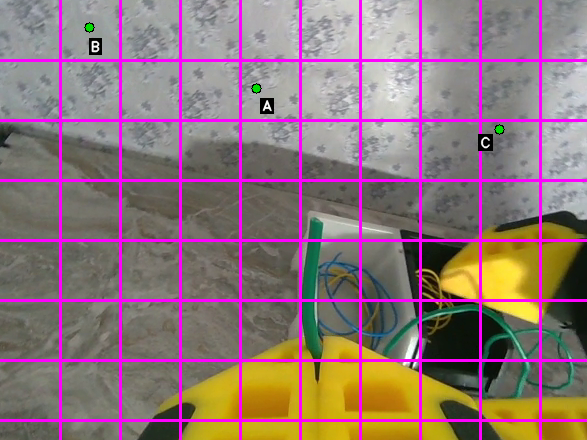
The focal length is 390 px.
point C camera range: 50.9 centimeters
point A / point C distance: 32.4 centimeters
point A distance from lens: 47.4 centimeters
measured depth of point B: 42.2 centimeters
